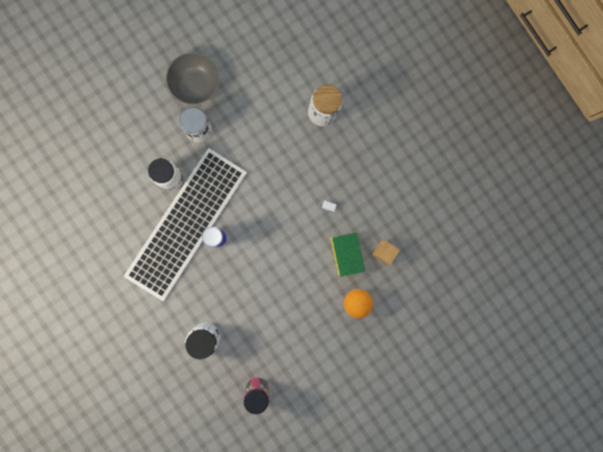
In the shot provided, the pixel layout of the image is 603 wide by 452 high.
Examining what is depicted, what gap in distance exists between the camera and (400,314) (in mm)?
1419

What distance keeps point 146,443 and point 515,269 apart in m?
1.177

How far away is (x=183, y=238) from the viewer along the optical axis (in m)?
1.371

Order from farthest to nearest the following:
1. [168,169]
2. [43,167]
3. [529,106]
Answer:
[529,106] → [43,167] → [168,169]

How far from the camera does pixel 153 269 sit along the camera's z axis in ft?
4.466

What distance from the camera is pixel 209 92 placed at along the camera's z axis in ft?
4.590

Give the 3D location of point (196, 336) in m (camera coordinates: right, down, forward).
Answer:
(-0.275, 0.290, 1.272)

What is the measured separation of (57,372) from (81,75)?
2.755ft

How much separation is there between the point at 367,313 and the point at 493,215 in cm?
48.8

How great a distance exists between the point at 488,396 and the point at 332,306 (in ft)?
1.747

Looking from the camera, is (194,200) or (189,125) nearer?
(189,125)

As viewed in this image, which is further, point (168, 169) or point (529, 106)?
point (529, 106)

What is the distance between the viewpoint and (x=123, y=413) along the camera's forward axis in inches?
53.25

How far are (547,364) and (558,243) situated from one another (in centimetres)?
36.3

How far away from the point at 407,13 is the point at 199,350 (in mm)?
1150

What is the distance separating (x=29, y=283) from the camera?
1353 millimetres

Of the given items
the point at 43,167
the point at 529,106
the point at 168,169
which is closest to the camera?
the point at 168,169

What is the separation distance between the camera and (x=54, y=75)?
1387 millimetres

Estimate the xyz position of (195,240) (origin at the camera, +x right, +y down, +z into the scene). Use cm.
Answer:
(-30.0, 4.1, 137.3)

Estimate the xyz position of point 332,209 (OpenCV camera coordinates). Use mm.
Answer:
(88, -48, 1400)

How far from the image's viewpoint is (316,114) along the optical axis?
133.8cm

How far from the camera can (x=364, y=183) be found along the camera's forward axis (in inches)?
56.36
